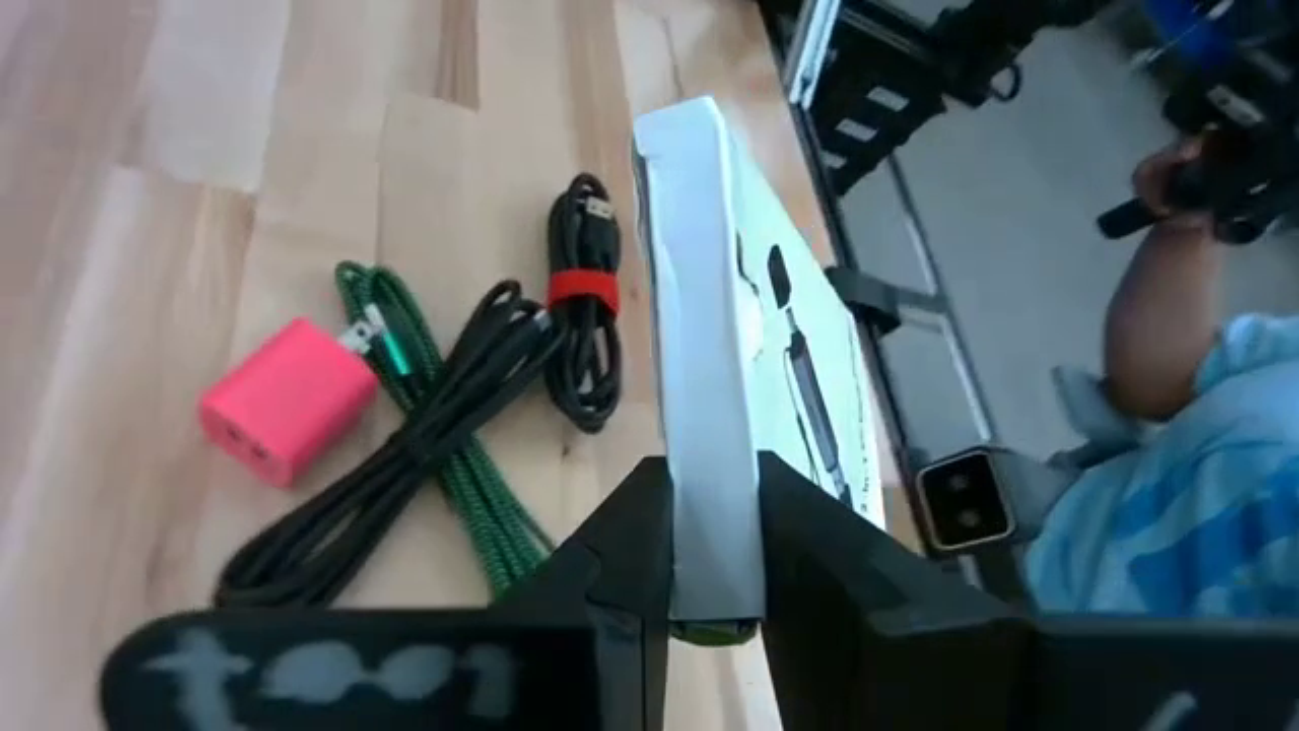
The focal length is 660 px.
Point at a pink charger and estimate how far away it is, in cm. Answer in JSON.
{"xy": [287, 399], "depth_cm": 19.4}
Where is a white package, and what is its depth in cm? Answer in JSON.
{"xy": [701, 559], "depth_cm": 9.0}
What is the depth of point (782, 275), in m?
0.134
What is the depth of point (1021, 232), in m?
2.696
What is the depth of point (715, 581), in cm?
9.0
